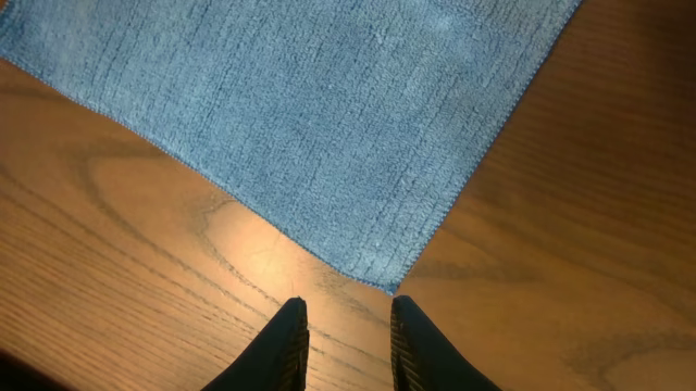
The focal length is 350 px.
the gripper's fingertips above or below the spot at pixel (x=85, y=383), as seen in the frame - above
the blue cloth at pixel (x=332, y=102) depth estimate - 19.7 centimeters
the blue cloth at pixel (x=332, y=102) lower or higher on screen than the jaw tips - higher
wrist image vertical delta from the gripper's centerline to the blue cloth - 3.6 centimeters up
